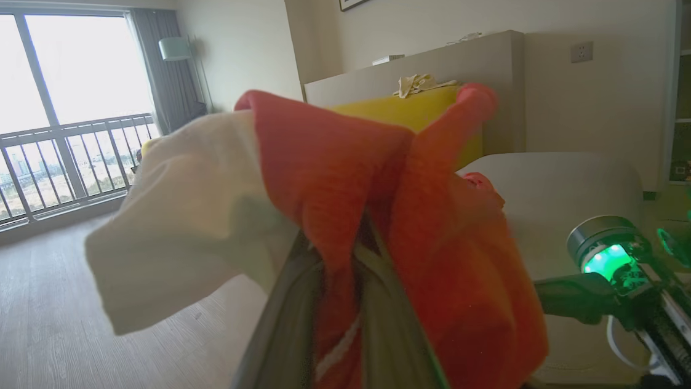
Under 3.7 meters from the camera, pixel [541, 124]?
yes

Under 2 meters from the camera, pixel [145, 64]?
no

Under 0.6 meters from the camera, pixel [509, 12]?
no

